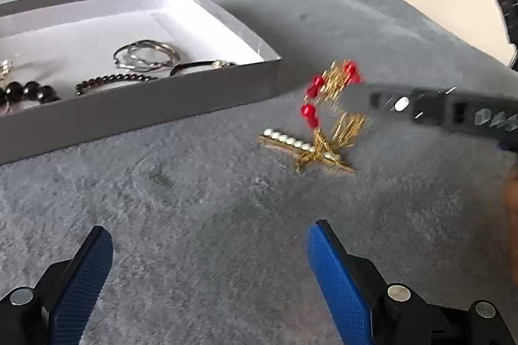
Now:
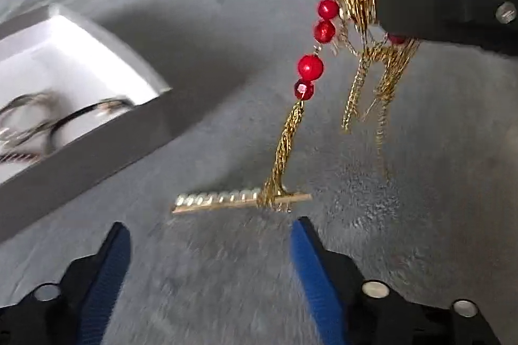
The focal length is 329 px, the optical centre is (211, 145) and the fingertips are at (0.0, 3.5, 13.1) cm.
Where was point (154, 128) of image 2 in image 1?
[261, 84]
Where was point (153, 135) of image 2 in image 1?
[259, 89]
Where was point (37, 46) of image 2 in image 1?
[153, 10]
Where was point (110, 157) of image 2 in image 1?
[230, 93]
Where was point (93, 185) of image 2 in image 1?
[208, 111]
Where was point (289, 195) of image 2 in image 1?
[338, 162]
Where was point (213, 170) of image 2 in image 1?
[297, 124]
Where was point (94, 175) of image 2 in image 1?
[211, 104]
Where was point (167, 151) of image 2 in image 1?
[264, 104]
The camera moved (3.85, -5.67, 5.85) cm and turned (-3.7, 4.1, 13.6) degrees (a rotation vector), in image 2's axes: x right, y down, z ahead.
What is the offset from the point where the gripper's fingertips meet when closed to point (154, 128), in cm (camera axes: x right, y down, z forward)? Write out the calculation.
In image 1: (261, 84)
Lens distortion: small
Corrected for the turn = (261, 84) rotated by (3.7, -4.1, -13.6) degrees = (220, 55)
Disparity in y = 55 - 128 = -73 px
Pixels from centre = 55 - 145 = -90 px
Depth = (focal length × move down - pixels from centre × move ahead) / disparity = (329 × (-5.67) - (-90) × 5.85) / (-73) = (-1865.43 - (-526.5)) / (-73) = -1338.93 / (-73) = 18.3 cm
Right of the camera = (x - centre x) × depth / focal length = (154 - 211) × 18.3 / 329 = -3.2 cm
Down from the camera = (y - centre y) × depth / focal length = (128 - 145) × 18.3 / 329 = -0.9 cm
From the fingertips = (right, down, depth) - fingertips = (-3.2, -0.9, 18.3) - (0.0, 3.5, 13.1) = (-3.2, -4.4, 5.2) cm
If I closed now, would that point be between the fingertips? no
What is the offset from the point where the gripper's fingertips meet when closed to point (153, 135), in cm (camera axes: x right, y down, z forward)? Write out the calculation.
In image 1: (259, 89)
Lens distortion: small
Corrected for the turn = (259, 89) rotated by (3.7, -4.1, -13.6) degrees = (219, 60)
Disparity in y = 60 - 135 = -75 px
Pixels from centre = 60 - 145 = -85 px
Depth = (focal length × move down - pixels from centre × move ahead) / disparity = (329 × (-5.67) - (-85) × 5.85) / (-75) = (-1865.43 - (-497.25)) / (-75) = -1368.18 / (-75) = 18.2 cm
Right of the camera = (x - centre x) × depth / focal length = (153 - 211) × 18.2 / 329 = -3.2 cm
Down from the camera = (y - centre y) × depth / focal length = (135 - 145) × 18.2 / 329 = -0.6 cm
From the fingertips = (right, down, depth) - fingertips = (-3.2, -0.6, 18.2) - (0.0, 3.5, 13.1) = (-3.2, -4.1, 5.1) cm
If I closed now, would that point be between the fingertips? no
